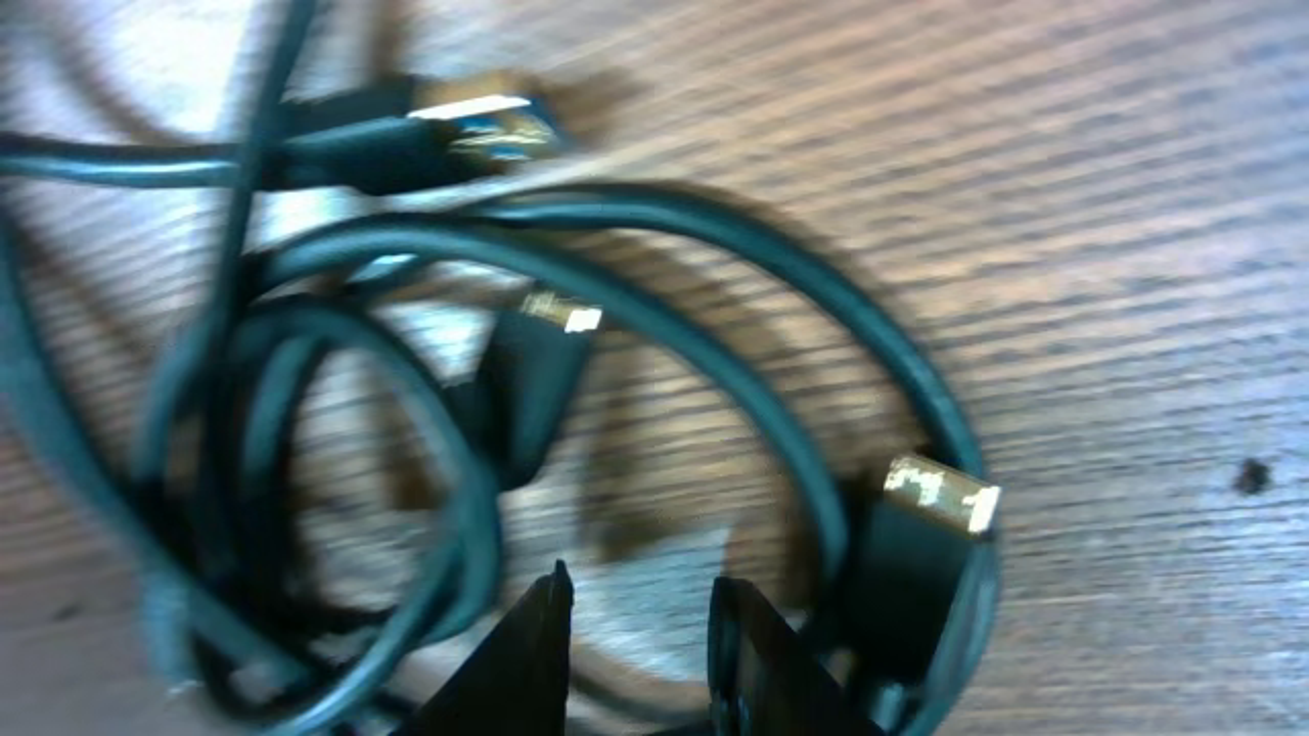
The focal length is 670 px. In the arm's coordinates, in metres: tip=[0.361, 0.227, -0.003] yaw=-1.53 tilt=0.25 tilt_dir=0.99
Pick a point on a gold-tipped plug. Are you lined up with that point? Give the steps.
Gold-tipped plug: pixel (929, 487)
Spot straight below the gripper: (656, 580)
Error right in the image ≈ 0.036 m
Error up in the image ≈ 0.023 m
Image right, in the arm's axes = (cos(yaw), sin(yaw)) = (cos(-1.53), sin(-1.53)) = (0.041, -0.999)
Image up, in the arm's axes = (-sin(yaw), cos(yaw)) = (0.999, 0.041)
Move = error right × image right + error up × image up = 0.036 × (0.041, -0.999) + 0.023 × (0.999, 0.041) = (0.024, -0.035) m
Goal = tip + move = (0.361, 0.227) + (0.024, -0.035) = (0.385, 0.192) m
Length of the move = √(0.024² + (-0.035)²) = 0.042 m
Lined up (within 0.02 m)? 0.042 ≥ 0.02, so no
